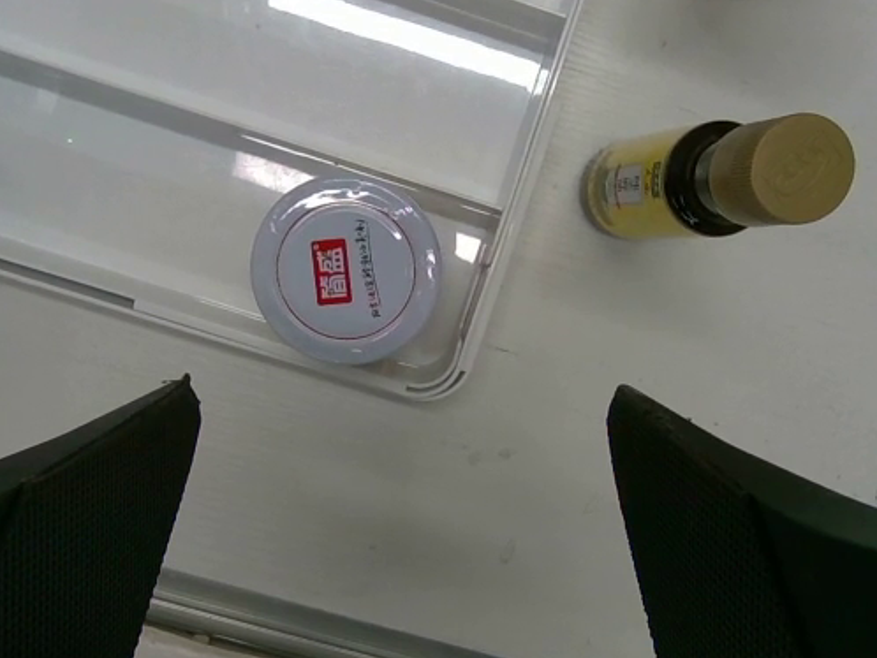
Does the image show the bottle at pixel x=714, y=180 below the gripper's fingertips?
No.
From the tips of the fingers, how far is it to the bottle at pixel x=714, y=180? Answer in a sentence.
Distance is 4.4in.
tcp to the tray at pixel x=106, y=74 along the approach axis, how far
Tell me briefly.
Roughly 7.6in.
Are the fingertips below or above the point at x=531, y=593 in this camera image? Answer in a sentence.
The fingertips appear above the point at x=531, y=593 in the camera image.
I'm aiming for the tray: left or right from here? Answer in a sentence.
It's left for the tray.
